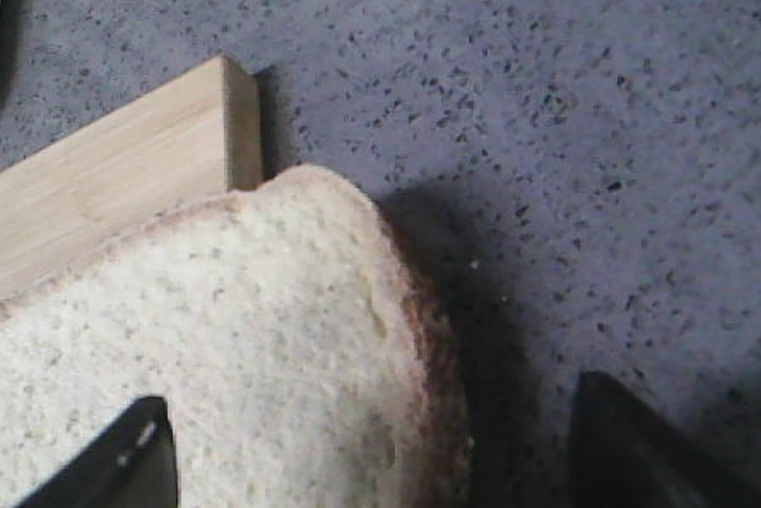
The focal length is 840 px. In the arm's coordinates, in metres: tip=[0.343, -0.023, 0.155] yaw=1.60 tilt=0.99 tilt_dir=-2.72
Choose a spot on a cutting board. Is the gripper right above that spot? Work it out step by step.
Cutting board: at (183, 142)
Going straight down, the gripper lands at: (481, 492)
Error right in the picture ≈ -0.083 m
Error up in the picture ≈ 0.105 m
Picture right, in the arm's axes = (cos(yaw), sin(yaw)) = (cos(1.60), sin(1.60)) = (-0.029, 1.000)
Picture up, in the arm's axes = (-sin(yaw), cos(yaw)) = (-1.000, -0.029)
Move = error right · picture right + error up · picture up = -0.083 · (-0.029, 1.000) + 0.105 · (-1.000, -0.029) = (-0.103, -0.086) m
Goal = tip + move = (0.343, -0.023) + (-0.103, -0.086) = (0.240, -0.109) m
Distance to move = √((-0.103)² + (-0.086)²) = 0.134 m
Lined up (within 0.02 m)? 0.134 ≥ 0.02, so no
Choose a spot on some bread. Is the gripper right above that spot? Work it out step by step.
Bread: at (271, 307)
Going straight down, the gripper lands at: (481, 492)
Error right in the picture ≈ -0.037 m
Error up in the picture ≈ 0.039 m
Picture right, in the arm's axes = (cos(yaw), sin(yaw)) = (cos(1.60), sin(1.60)) = (-0.029, 1.000)
Picture up, in the arm's axes = (-sin(yaw), cos(yaw)) = (-1.000, -0.029)
Move = error right · picture right + error up · picture up = -0.037 · (-0.029, 1.000) + 0.039 · (-1.000, -0.029) = (-0.038, -0.038) m
Goal = tip + move = (0.343, -0.023) + (-0.038, -0.038) = (0.305, -0.061) m
Distance to move = √((-0.038)² + (-0.038)²) = 0.054 m
Lined up (within 0.02 m)? 0.054 ≥ 0.02, so no
